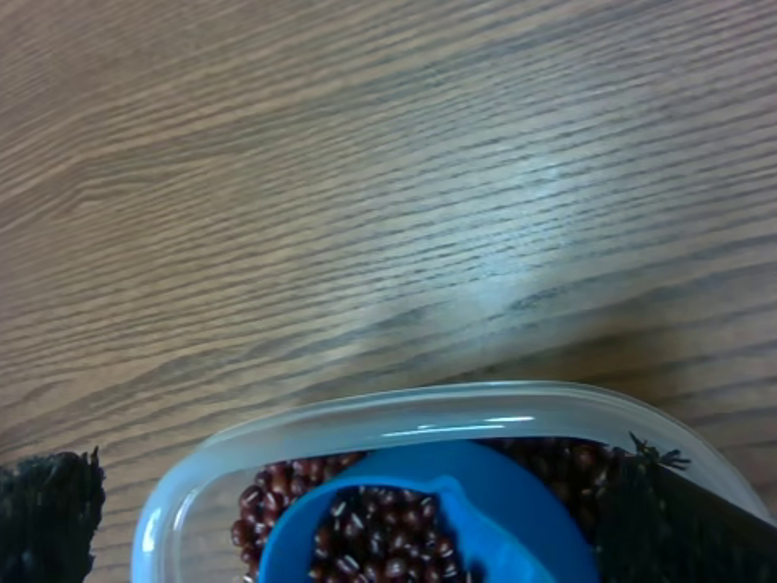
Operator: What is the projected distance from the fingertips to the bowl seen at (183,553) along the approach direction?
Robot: 3.5 cm
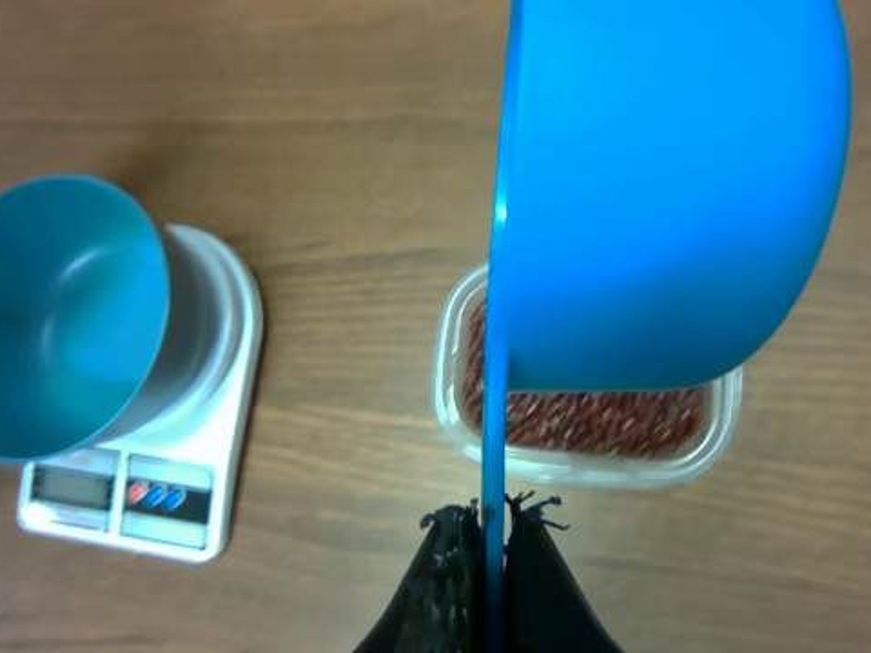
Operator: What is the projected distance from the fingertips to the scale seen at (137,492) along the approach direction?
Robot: 23.7 cm
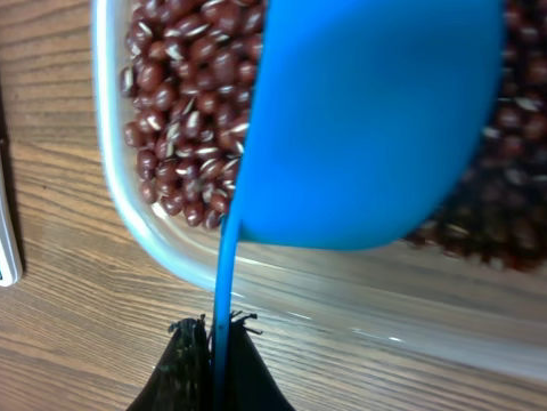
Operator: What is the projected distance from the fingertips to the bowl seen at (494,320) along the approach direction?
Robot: 4.6 cm
